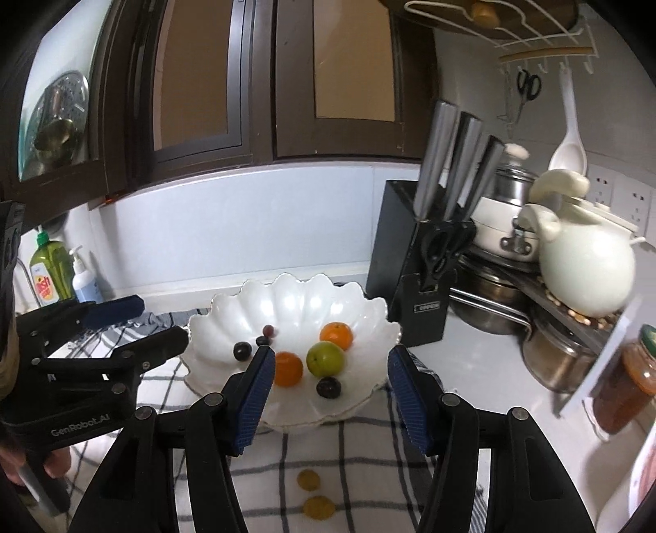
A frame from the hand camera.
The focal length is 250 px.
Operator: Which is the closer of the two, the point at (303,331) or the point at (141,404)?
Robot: The point at (141,404).
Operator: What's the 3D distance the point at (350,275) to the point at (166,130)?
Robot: 55.5 cm.
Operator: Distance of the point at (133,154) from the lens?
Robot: 39.8 cm.
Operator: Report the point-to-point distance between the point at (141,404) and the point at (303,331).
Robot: 28.3 cm.
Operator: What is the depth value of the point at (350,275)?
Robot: 49.4 cm.
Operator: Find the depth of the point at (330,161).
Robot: 44.0 cm.
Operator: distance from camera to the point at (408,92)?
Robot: 41.0 cm.
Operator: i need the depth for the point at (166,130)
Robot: 42.1 cm.
